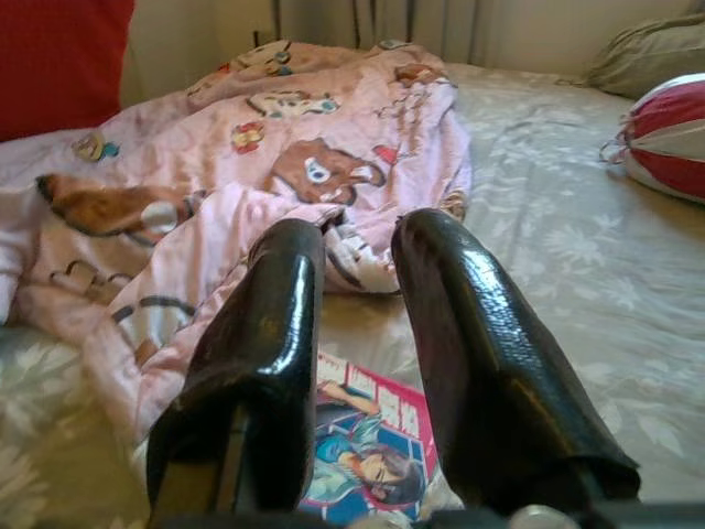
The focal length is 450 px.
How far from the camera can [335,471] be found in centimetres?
35.1

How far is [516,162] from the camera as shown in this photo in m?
0.851

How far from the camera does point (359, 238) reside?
0.546 meters

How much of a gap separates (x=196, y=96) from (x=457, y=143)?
56.7 centimetres

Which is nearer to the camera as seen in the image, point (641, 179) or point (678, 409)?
point (678, 409)

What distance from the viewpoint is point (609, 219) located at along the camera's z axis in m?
0.704

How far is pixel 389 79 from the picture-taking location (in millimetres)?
1079

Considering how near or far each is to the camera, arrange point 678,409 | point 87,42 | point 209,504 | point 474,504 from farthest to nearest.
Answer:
point 87,42 > point 678,409 > point 474,504 > point 209,504

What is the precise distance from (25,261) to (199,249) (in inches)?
7.58

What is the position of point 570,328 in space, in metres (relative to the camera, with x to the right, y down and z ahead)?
(0.252, 0.079, 0.507)

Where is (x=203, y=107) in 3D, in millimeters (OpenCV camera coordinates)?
(-314, -323, 934)

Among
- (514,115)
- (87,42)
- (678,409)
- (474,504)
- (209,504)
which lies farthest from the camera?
(514,115)

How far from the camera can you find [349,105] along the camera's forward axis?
0.984 m

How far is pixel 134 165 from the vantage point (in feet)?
2.395

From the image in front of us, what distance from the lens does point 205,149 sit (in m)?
0.791

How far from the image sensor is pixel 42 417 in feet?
1.288

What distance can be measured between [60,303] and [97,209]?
109mm

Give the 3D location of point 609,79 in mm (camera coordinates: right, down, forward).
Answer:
(694, -483, 1176)

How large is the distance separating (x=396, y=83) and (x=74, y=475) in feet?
3.234

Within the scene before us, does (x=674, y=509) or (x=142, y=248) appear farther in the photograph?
(x=142, y=248)

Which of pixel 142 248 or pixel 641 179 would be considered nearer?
pixel 142 248

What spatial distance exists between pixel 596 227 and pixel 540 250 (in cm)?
13.2

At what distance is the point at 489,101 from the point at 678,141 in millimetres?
507
